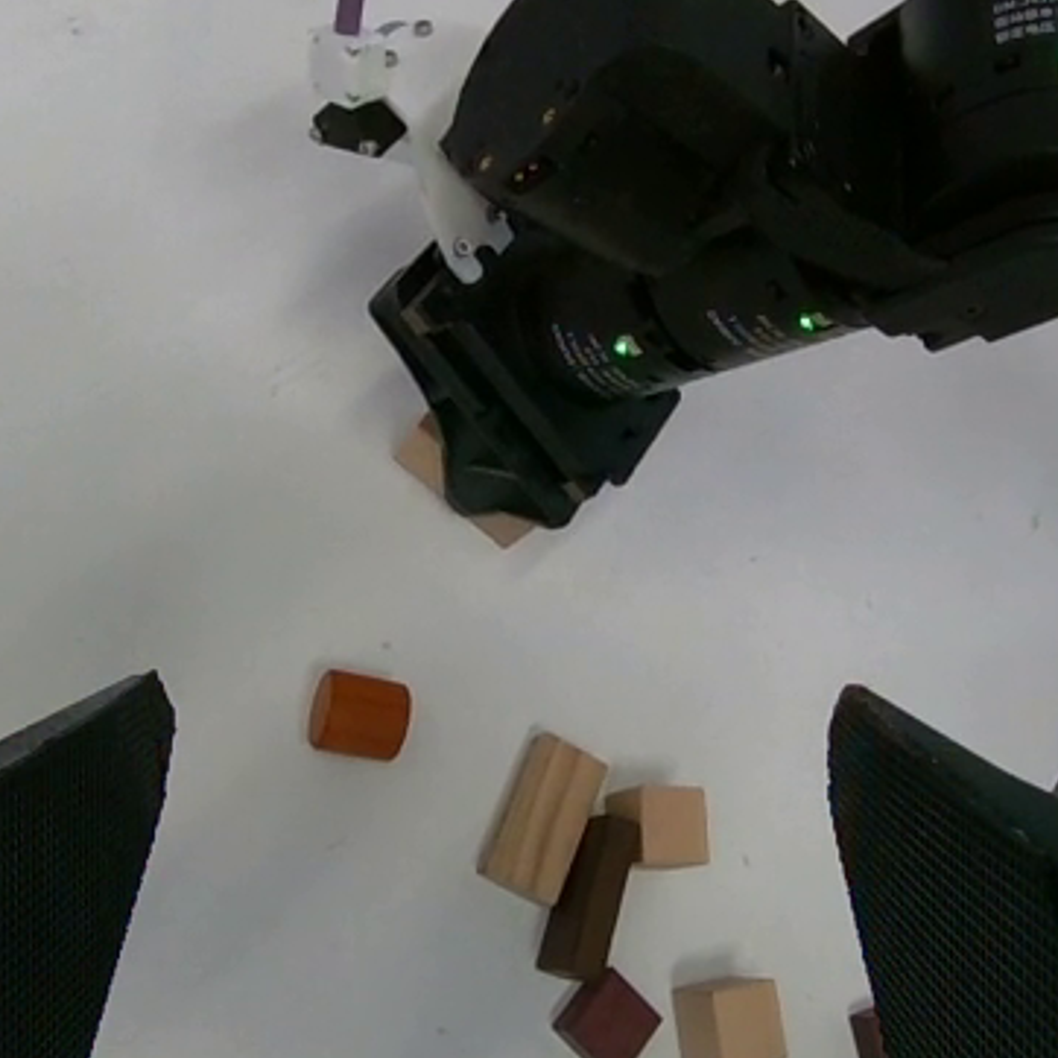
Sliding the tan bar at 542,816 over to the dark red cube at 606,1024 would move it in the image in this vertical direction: down.
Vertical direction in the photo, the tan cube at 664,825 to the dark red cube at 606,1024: down.
